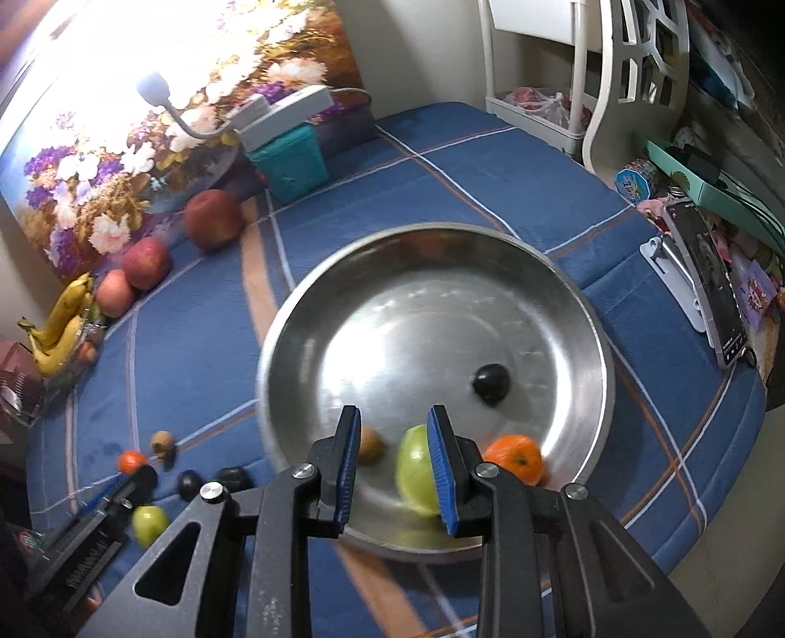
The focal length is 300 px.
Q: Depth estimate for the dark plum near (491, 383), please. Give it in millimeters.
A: The depth is 176 millimeters.
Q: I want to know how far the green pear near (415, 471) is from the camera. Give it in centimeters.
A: I'd say 14.8 centimeters.
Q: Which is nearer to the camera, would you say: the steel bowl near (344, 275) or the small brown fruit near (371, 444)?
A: The small brown fruit, I think.
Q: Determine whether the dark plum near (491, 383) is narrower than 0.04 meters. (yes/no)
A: Yes
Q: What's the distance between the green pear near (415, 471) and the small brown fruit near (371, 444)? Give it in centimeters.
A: I get 4.1 centimeters.
